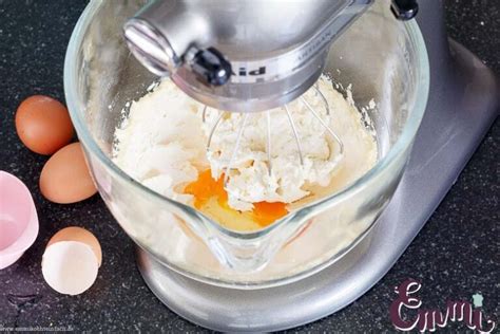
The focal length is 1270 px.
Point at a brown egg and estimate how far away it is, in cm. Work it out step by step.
Position in the image: (66, 177)
Edge pixels: (63, 203), (73, 143)
Size in pixels = √((73 - 63)² + (203 - 143)²) = 61 px
Real size ≈ 4.5 cm
Distance = focal length · real size / size in pixels = 1270 · 4.5 / 61 = 93.7 cm
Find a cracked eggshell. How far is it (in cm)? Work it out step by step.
Position in the image: (72, 260)
Edge pixels: (62, 293), (81, 228)
Size in pixels = √((81 - 62)² + (293 - 228)²) = 68 px
Real size ≈ 4.8 cm
Distance = focal length · real size / size in pixels = 1270 · 4.8 / 68 = 89.6 cm
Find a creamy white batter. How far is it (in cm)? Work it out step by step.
Position in the image: (249, 182)
Edge pixels: (116, 144), (376, 152)
Size in pixels = √((376 - 116)² + (152 - 144)²) = 260 px
Real size ≈ 18.8 cm
Distance = focal length · real size / size in pixels = 1270 · 18.8 / 260 = 91.8 cm
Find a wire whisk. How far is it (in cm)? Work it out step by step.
Position in the image: (270, 130)
Edge pixels: (207, 141), (329, 122)
Size in pixels = √((329 - 207)² + (141 - 122)²) = 123 px
Real size ≈ 8.6 cm
Distance = focal length · real size / size in pixels = 1270 · 8.6 / 123 = 88.8 cm
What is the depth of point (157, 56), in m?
0.713
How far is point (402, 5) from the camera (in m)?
0.755
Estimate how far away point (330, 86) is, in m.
0.971
